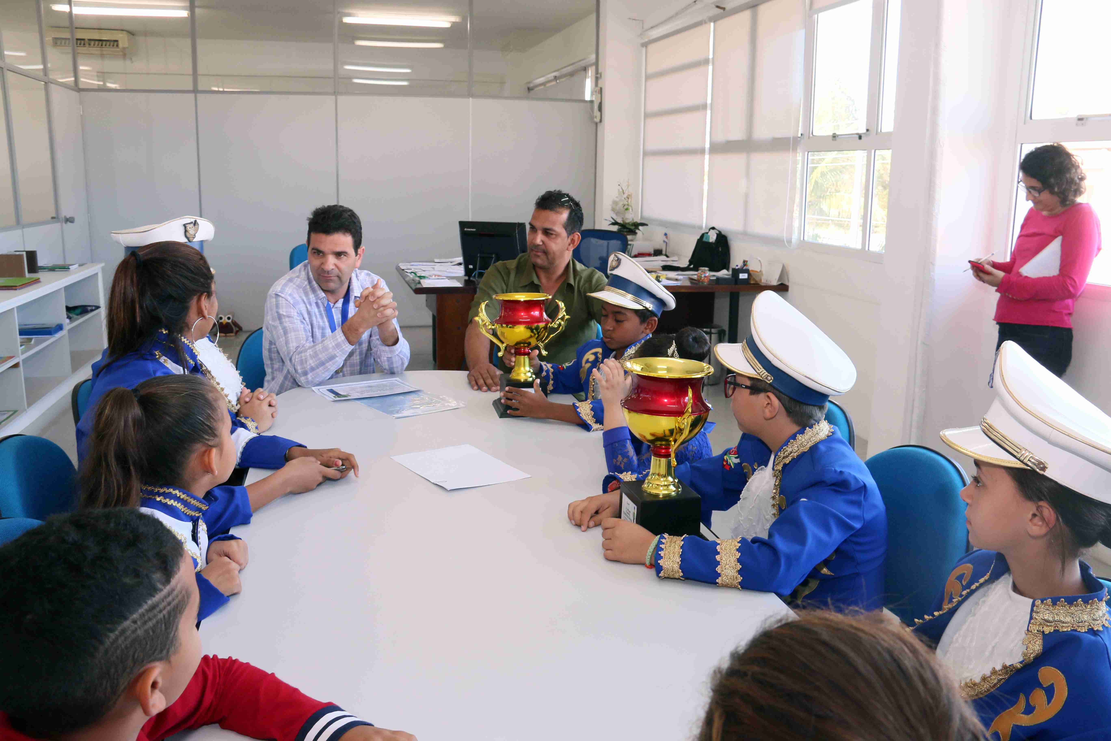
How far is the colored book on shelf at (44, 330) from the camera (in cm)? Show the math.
Edges: (18, 330), (63, 329)
Real size: about 27.0 cm
Apparent size = sqrt((63 - 18)^2 + (330 - 329)^2) = 45 px
Focal length: about 810 px
Distance = focal length * real size / apparent size = 810 * 27.0 / 45 = 486.0 cm
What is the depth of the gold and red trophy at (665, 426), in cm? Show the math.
Edges: (666, 357), (661, 534)
Real size: about 32.9 cm
Apparent size = sqrt((666 - 661)^2 + (534 - 357)^2) = 177 px
Distance = focal length * real size / apparent size = 810 * 32.9 / 177 = 150.6 cm
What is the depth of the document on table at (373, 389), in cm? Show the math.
Edges: (313, 388), (419, 389)
Real size: about 35.0 cm
Apparent size = sqrt((419 - 313)^2 + (389 - 388)^2) = 106 px
Distance = focal length * real size / apparent size = 810 * 35.0 / 106 = 267.5 cm
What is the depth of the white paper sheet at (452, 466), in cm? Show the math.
Edges: (392, 457), (528, 476)
Real size: about 32.4 cm
Apparent size = sqrt((528 - 392)^2 + (476 - 457)^2) = 137 px
Distance = focal length * real size / apparent size = 810 * 32.4 / 137 = 191.6 cm
